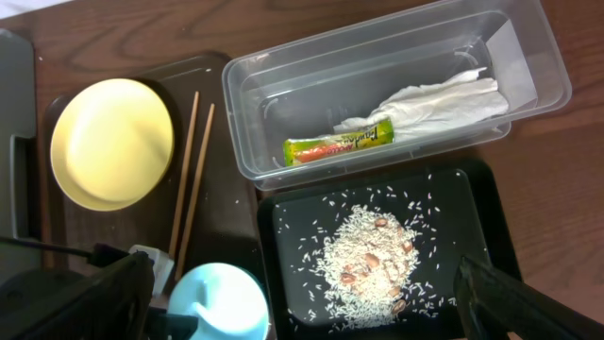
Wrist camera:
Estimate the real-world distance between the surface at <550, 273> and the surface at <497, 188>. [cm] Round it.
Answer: 11 centimetres
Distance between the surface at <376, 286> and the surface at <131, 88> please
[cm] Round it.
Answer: 42 centimetres
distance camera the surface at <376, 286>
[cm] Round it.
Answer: 36 centimetres
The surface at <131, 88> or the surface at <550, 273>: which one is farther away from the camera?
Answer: the surface at <131, 88>
